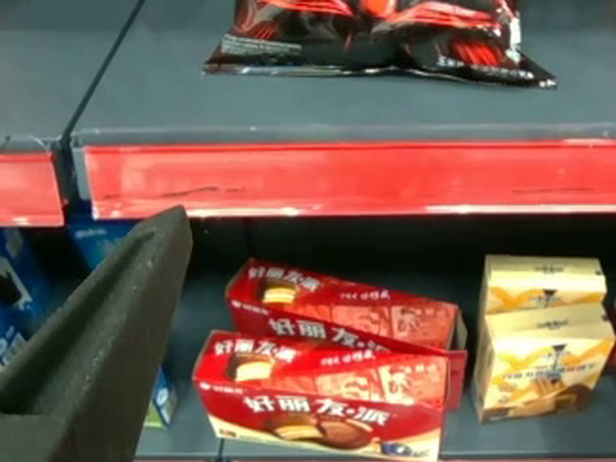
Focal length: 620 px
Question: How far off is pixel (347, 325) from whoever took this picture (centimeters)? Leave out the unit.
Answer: 63.5

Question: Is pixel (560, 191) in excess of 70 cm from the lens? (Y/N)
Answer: N

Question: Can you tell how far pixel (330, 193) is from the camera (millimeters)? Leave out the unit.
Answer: 368

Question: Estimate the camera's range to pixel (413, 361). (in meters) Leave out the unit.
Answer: 0.606

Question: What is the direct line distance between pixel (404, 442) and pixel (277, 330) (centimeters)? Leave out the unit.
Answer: 17.8

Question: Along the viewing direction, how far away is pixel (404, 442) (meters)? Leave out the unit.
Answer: 0.635

